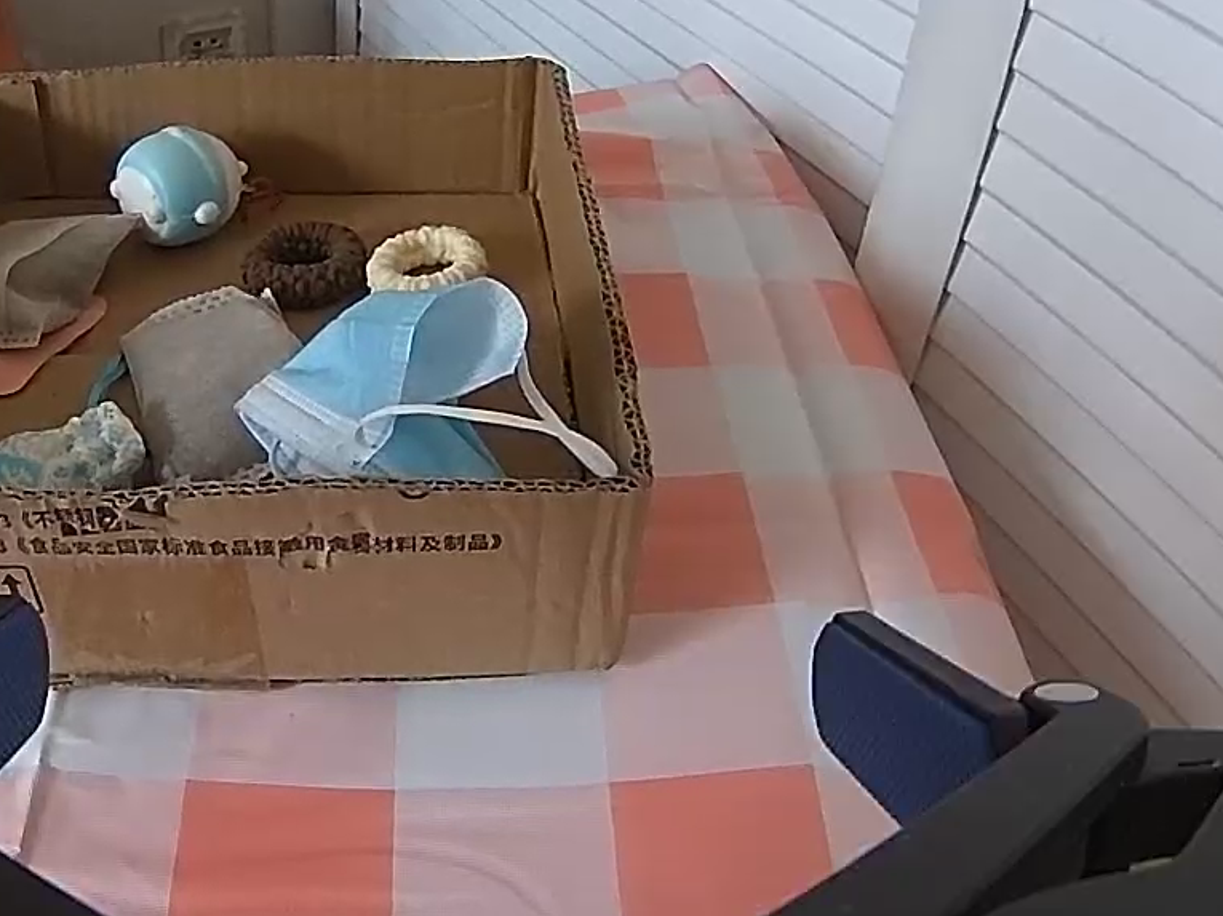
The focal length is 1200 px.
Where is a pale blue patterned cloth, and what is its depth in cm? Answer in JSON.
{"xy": [45, 454], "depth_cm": 33.9}
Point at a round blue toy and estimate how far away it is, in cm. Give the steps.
Position in the image: (181, 187)
Opposite edges: (140, 137), (218, 229)
Size in pixels = √((218 − 140)² + (229 − 137)²) = 121 px
Real size ≈ 4.7 cm
Depth = focal length × real size / size in pixels = 1200 × 4.7 / 121 = 46.6 cm
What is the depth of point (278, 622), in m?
0.30
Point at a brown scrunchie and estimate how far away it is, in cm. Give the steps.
Position in the image: (304, 262)
Opposite edges: (242, 266), (363, 266)
Size in pixels = 363 − 242 = 121 px
Real size ≈ 4.5 cm
Depth = focal length × real size / size in pixels = 1200 × 4.5 / 121 = 44.6 cm
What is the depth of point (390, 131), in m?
0.49
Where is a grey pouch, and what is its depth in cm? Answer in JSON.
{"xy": [205, 379], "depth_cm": 37.0}
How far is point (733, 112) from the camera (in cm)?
58.9
